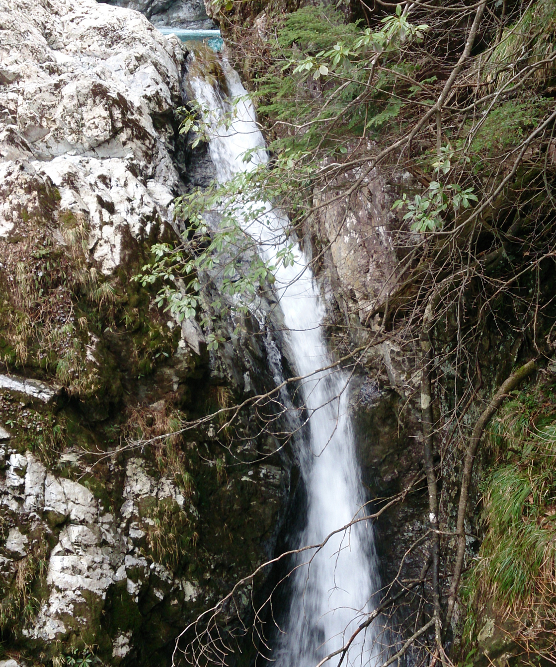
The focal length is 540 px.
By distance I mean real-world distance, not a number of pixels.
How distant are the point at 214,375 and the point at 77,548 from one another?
1628 mm

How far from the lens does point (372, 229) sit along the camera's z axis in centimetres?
551

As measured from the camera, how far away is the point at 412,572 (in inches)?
202

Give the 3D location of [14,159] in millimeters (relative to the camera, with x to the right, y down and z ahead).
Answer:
(-2124, -1402, 4436)

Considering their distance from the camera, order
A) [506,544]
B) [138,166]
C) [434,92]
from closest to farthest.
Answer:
[506,544], [434,92], [138,166]

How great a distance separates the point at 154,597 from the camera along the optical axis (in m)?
3.74

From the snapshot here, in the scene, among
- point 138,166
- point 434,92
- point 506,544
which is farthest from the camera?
point 138,166

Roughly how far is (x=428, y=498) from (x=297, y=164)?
326 cm

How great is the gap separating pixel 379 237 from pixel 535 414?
97.9 inches

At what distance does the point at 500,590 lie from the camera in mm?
3195

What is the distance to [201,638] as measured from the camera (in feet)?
12.8

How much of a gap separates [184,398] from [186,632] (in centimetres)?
167

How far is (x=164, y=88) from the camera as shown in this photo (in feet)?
19.9

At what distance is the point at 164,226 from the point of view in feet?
15.3

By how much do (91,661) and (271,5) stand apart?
277 inches

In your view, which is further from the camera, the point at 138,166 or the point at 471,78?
the point at 138,166

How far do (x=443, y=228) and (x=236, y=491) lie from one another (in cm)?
262

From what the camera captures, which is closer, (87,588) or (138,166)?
(87,588)

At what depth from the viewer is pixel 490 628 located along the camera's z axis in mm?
3229

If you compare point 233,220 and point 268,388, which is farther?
point 268,388

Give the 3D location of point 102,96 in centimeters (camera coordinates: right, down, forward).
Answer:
(-166, -225, 519)

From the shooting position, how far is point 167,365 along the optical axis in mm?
4311

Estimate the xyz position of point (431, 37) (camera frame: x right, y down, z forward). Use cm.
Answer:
(129, -248, 448)
